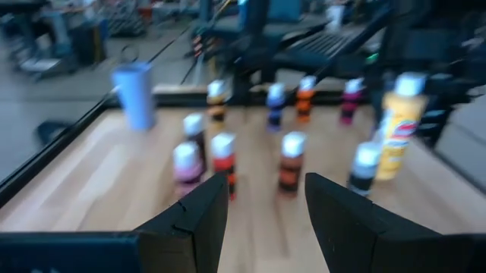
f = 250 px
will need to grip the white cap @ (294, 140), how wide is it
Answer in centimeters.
3.0cm
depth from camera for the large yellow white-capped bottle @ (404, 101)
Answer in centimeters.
32.3cm
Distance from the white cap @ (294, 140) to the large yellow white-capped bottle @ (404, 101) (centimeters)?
15.4cm
